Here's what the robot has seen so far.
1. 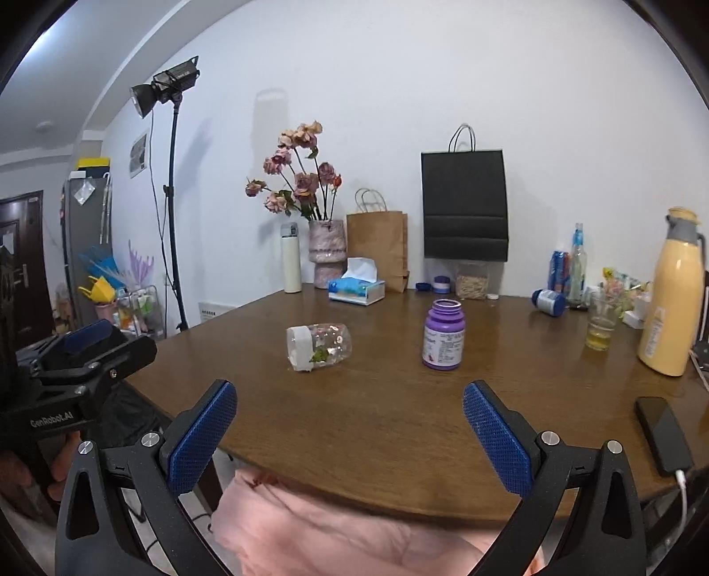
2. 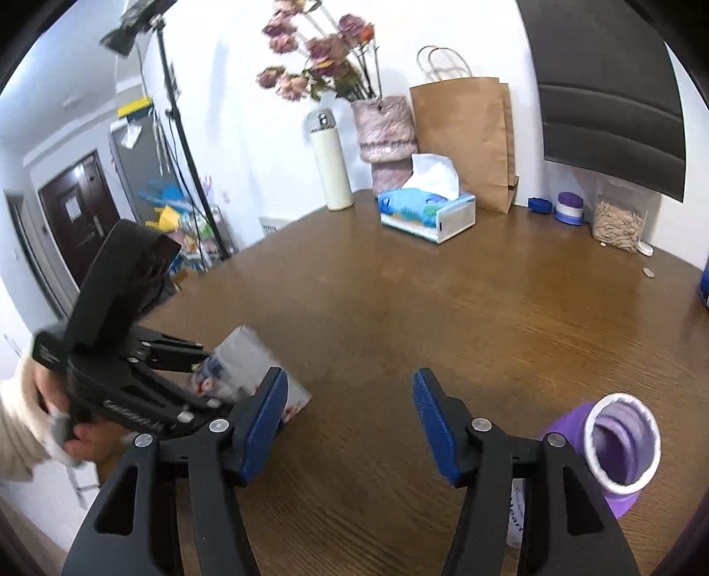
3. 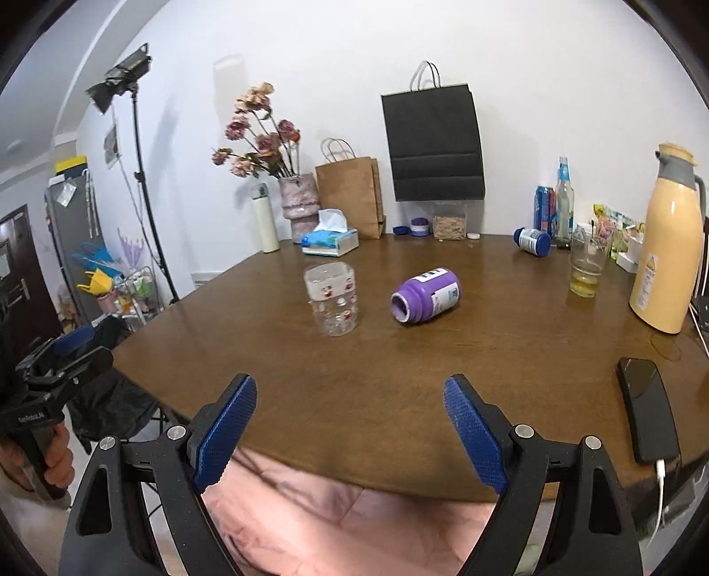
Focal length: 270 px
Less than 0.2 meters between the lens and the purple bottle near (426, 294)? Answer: no
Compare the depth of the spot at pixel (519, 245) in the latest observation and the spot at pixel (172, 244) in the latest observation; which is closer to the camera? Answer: spot at pixel (519, 245) in the latest observation
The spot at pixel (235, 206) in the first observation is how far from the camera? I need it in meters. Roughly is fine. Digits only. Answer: 1.14
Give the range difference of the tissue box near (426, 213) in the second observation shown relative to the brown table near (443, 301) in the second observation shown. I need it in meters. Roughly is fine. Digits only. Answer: 0.09
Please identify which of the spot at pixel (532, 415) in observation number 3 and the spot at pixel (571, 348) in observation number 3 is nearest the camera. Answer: spot at pixel (532, 415) in observation number 3
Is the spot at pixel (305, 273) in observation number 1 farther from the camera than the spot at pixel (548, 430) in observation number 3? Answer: yes
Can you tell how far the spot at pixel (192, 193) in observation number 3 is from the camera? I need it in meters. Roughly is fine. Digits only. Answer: 1.13
